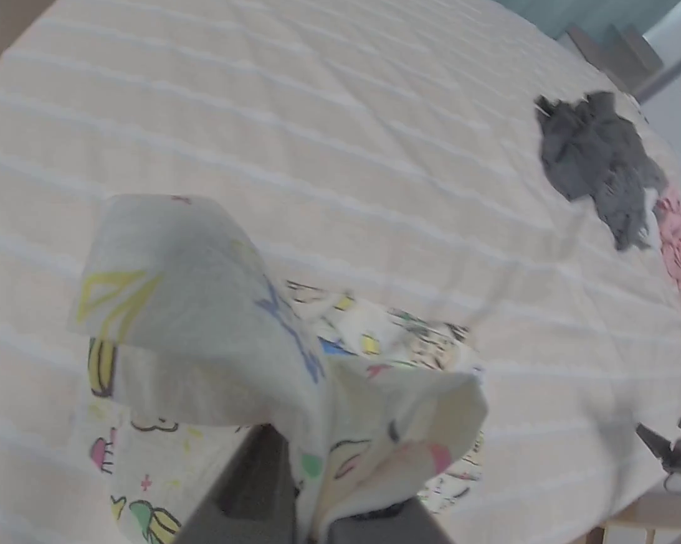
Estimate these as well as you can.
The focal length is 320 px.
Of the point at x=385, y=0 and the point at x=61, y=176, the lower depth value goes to the point at x=61, y=176.
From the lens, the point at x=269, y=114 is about thirty-five centimetres away.
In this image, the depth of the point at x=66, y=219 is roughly twenty-four centimetres.
